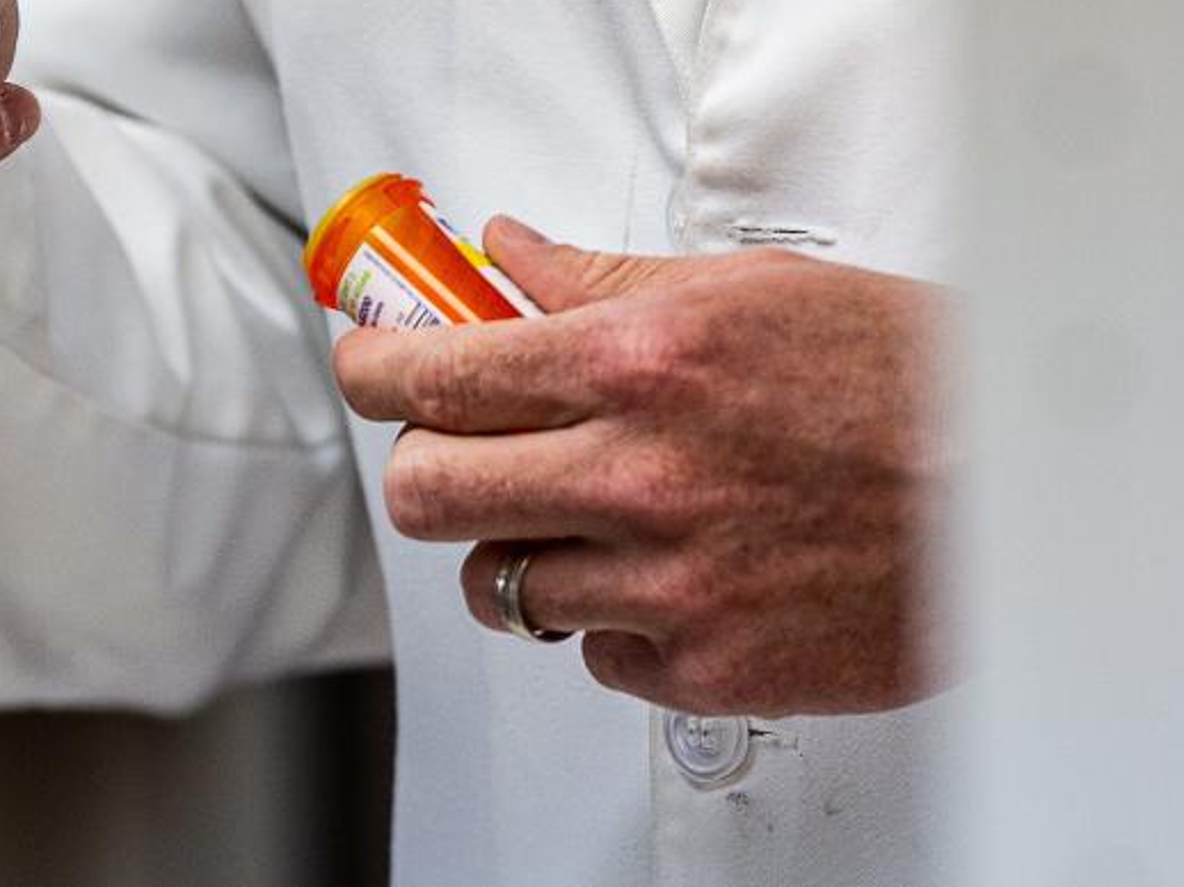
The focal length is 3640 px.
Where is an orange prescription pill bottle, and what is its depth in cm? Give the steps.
Position in the image: (403, 261)
Edge pixels: (314, 229), (538, 314)
Size in pixels = √((538 − 314)² + (314 − 229)²) = 240 px
Real size ≈ 4.6 cm
Distance = focal length × real size ÷ size in pixels = 3640 × 4.6 ÷ 240 = 69.8 cm
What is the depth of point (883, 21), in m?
0.738
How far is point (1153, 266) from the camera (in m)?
0.431
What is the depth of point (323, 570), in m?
0.912
